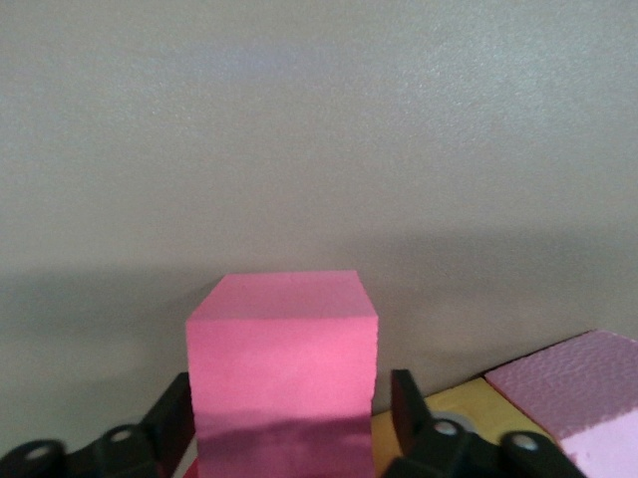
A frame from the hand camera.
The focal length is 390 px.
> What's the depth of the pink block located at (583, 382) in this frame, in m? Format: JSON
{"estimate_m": 0.146}
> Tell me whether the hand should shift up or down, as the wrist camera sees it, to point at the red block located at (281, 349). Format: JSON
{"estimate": "up"}
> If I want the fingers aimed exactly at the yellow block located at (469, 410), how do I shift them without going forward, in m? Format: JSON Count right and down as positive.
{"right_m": 0.072, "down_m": 0.011}
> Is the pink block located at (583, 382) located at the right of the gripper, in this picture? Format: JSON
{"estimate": true}
